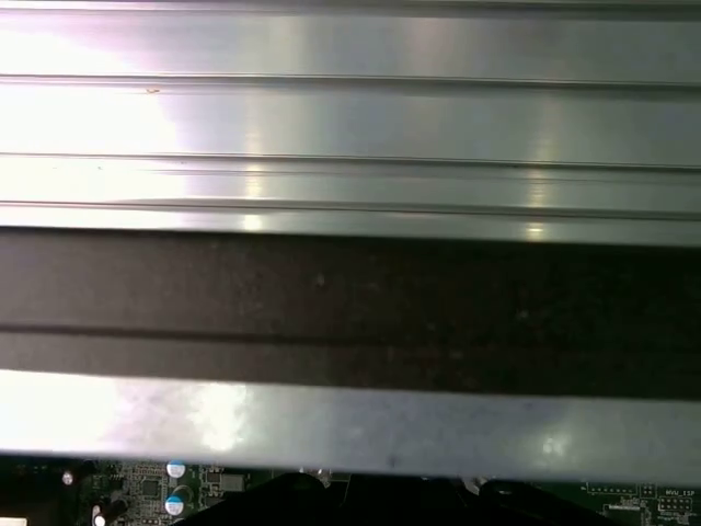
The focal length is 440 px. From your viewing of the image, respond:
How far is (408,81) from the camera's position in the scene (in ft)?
0.690

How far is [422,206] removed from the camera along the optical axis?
0.706 feet

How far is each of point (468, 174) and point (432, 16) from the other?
0.079m

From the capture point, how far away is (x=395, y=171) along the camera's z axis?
21.4 cm

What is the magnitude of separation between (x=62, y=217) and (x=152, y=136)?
0.207ft

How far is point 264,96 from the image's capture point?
214mm

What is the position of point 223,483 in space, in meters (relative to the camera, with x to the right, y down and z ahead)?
(-0.051, 0.087, 0.176)

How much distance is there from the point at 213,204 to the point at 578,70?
19.1 cm

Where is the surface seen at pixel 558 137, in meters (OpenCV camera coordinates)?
(0.102, -0.065, 0.209)

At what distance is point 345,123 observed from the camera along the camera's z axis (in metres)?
0.213

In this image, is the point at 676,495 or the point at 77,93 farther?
the point at 77,93

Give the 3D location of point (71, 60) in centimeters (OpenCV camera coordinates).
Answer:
(-14.0, -10.7, 21.8)

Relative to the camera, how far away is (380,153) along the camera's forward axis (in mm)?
212

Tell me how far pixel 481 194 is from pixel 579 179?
48 millimetres

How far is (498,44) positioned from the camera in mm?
209

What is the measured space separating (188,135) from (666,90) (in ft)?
0.765

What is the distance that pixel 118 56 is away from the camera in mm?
216

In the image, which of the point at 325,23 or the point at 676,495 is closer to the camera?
the point at 676,495

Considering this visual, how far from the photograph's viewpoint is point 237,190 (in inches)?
8.62

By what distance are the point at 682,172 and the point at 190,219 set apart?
0.800 ft
